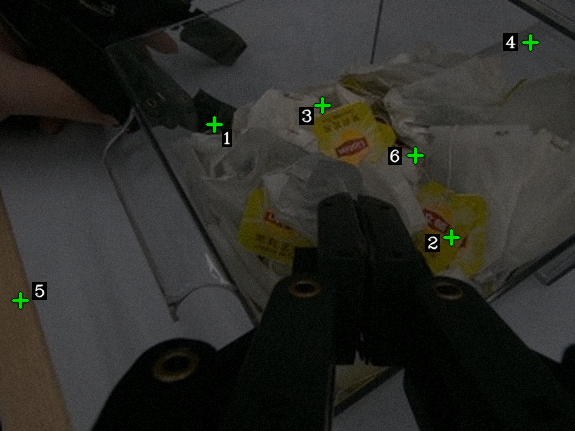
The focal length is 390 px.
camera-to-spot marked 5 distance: 8.1 in
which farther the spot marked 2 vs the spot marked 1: the spot marked 1
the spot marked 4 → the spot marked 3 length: 8.8 in
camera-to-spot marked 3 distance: 7.4 in
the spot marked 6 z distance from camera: 6.8 in
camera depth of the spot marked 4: 11.6 in
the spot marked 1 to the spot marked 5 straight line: 5.2 in
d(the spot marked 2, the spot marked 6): 1.7 in
